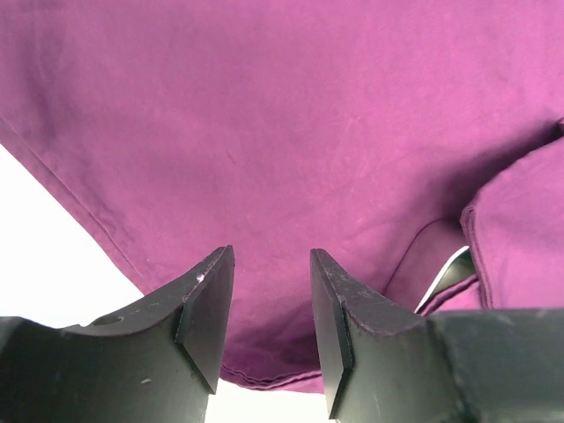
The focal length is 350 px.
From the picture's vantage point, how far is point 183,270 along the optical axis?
0.235 m

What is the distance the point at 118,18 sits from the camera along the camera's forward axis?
0.534ft

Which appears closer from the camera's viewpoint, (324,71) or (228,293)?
(228,293)

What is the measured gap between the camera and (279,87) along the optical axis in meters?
0.195

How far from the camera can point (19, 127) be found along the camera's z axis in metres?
0.172

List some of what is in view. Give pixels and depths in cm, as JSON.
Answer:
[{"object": "shiny tray", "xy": [448, 273], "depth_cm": 23.9}, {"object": "cloth", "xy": [291, 115], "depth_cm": 20.4}]

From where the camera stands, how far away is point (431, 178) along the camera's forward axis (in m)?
0.248

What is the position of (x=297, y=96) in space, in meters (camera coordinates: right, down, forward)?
(0.007, -0.069, 0.199)

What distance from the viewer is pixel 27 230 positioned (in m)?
0.198

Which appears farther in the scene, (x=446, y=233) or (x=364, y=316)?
(x=446, y=233)

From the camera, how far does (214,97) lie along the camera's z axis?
0.621ft

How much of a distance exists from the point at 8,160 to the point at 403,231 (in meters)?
0.255

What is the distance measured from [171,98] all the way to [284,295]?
16.1 centimetres

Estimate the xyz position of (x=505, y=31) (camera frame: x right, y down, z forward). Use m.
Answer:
(0.136, -0.114, 0.210)

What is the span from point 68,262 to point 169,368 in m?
0.183

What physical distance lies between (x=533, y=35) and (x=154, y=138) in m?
0.242

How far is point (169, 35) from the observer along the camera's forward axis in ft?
0.561

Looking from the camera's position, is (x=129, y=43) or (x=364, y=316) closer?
(x=364, y=316)
